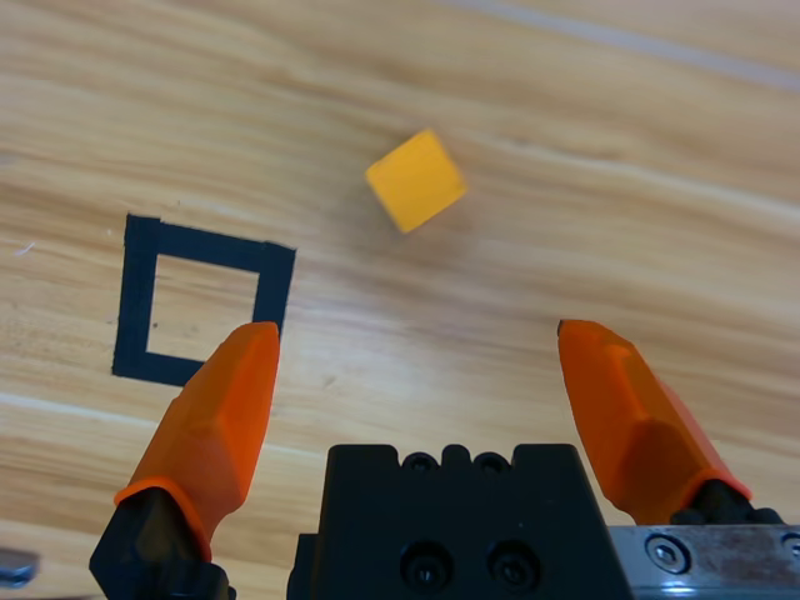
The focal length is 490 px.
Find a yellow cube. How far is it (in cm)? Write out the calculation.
Location: (415, 181)
Opposite edges: (382, 203), (450, 158)
Size in pixels = √((450 − 382)² + (203 − 158)²) = 82 px
Real size ≈ 4.1 cm
Depth = focal length × real size ÷ size in pixels = 490 × 4.1 ÷ 82 = 24.5 cm
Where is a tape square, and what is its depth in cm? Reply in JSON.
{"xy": [201, 316], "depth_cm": 30.3}
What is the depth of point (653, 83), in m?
0.278
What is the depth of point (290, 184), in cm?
28.7
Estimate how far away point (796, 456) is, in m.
0.329
